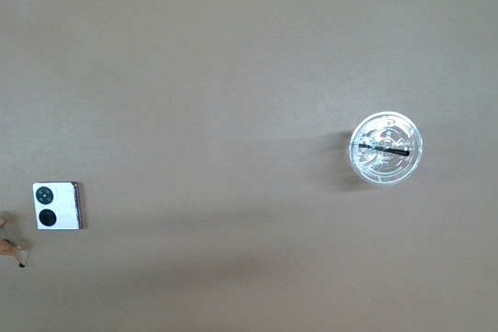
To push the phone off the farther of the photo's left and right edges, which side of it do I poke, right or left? left
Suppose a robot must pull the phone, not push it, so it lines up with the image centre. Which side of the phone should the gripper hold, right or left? right
